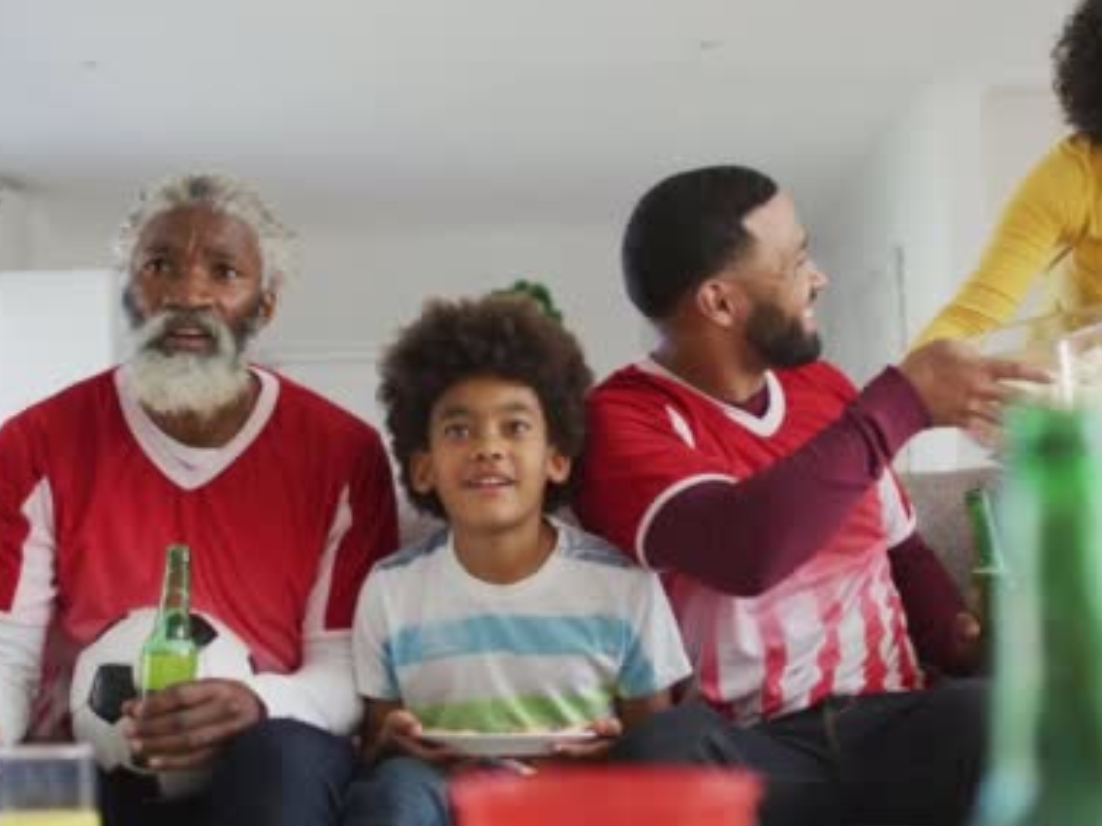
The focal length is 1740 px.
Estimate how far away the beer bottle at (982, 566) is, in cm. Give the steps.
Endpoints: (974, 487), (989, 663)
Physical size ≈ 19.4 cm
Apparent size = √((989 − 974)² + (663 − 487)²) = 177 px
Distance from the camera = focal length × physical size / apparent size = 1740 × 19.4 / 177 = 190.7 cm
